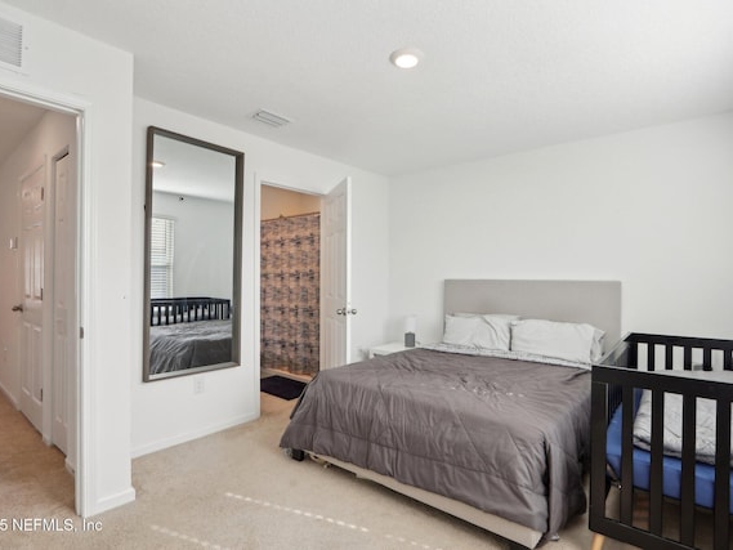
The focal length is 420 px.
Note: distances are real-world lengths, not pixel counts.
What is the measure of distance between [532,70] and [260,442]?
311cm

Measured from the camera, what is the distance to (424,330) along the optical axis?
4.67 meters

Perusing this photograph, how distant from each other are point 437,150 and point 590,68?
167cm

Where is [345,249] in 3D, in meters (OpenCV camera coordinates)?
(-0.17, -0.22, 3.52)

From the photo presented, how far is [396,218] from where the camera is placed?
496 centimetres

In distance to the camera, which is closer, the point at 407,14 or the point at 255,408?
the point at 407,14

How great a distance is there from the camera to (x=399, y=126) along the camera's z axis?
339 centimetres

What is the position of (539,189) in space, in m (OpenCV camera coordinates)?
(1.61, -0.79, 3.89)

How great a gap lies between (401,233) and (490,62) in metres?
2.66

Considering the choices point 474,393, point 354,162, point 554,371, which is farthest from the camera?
point 354,162

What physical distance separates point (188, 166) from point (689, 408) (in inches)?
133

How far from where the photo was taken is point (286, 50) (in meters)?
2.28

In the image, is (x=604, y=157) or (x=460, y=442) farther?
(x=604, y=157)

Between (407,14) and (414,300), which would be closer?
(407,14)

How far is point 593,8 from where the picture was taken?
1882mm

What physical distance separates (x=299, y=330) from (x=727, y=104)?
4.43m

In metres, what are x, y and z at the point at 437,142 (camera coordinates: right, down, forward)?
(0.64, -1.19, 3.74)

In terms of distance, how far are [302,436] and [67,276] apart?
1.85m

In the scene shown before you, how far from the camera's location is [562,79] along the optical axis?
2.55 metres

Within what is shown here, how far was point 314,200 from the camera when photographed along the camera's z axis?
5.40 metres

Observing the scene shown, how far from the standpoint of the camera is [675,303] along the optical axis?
125 inches

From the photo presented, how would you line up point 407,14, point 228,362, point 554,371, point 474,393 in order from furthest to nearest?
point 228,362 > point 554,371 > point 474,393 > point 407,14

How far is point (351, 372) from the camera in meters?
2.79
